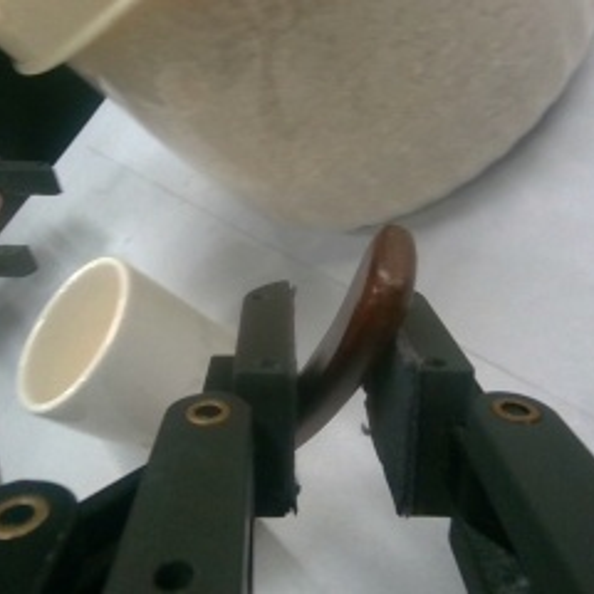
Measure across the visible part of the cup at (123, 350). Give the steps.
Actual span ≈ 5.7 cm
Edges: (73, 428), (162, 291)
Span in pixels = √((162 − 73)² + (428 − 291)²) = 163 px
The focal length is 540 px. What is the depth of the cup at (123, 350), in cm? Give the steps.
Depth = focal length × actual span / span in pixels = 540 × 5.7 / 163 = 18.9 cm
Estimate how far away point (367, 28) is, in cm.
13.6
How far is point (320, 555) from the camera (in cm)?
17.0
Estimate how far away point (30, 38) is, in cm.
13.7
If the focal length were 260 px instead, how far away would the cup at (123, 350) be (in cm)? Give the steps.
Depth = focal length × actual span / span in pixels = 260 × 5.7 / 163 = 9.1 cm
